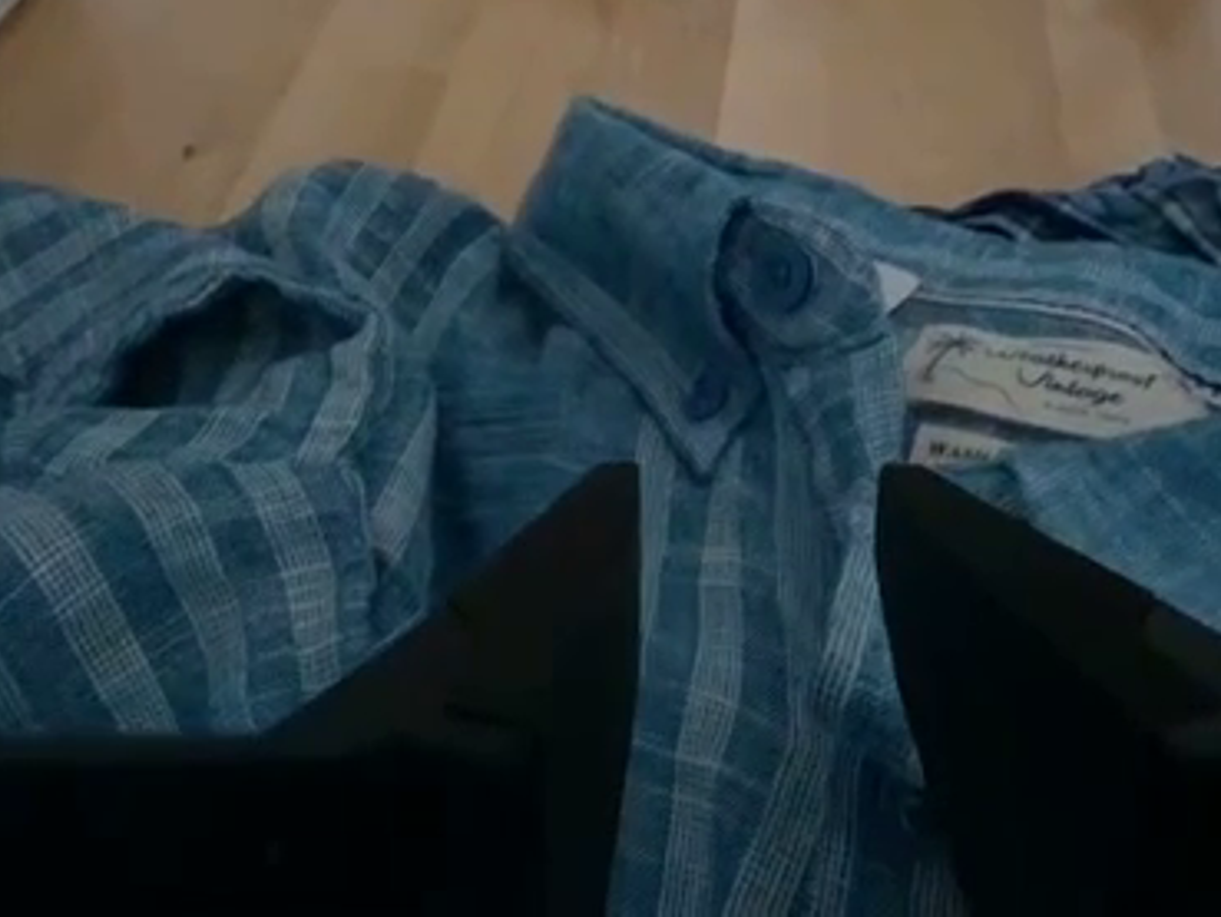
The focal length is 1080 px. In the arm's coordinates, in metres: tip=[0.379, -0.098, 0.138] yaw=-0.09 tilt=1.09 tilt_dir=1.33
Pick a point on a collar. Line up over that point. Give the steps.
Collar: pixel (756, 269)
Where the gripper would land: (530, 875)
Error right in the picture ≈ 0.010 m
Error up in the picture ≈ 0.063 m
Picture right, in the arm's axes = (cos(yaw), sin(yaw)) = (cos(-0.09), sin(-0.09)) = (0.996, -0.090)
Picture up, in the arm's axes = (-sin(yaw), cos(yaw)) = (0.090, 0.996)
Move = error right × picture right + error up × picture up = 0.010 × (0.996, -0.090) + 0.063 × (0.090, 0.996) = (0.016, 0.062) m
New position = tip + move = (0.379, -0.098) + (0.016, 0.062) = (0.395, -0.036) m
Length of the move = √(0.016² + 0.062²) = 0.064 m
Already lined up (within 0.02 m)? 0.064 ≥ 0.02, so no
